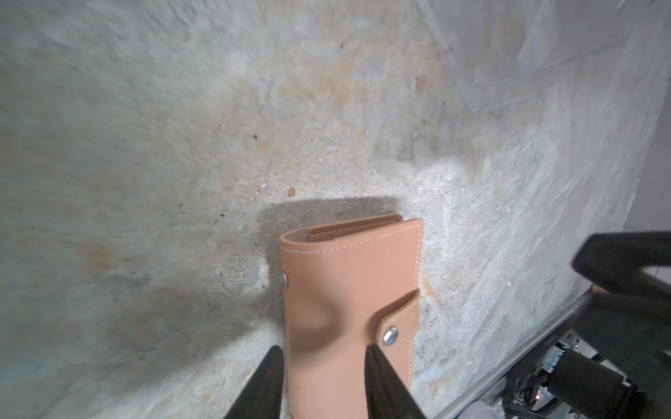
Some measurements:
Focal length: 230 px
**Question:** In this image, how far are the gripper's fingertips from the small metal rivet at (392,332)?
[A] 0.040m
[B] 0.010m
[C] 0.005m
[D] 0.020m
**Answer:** A

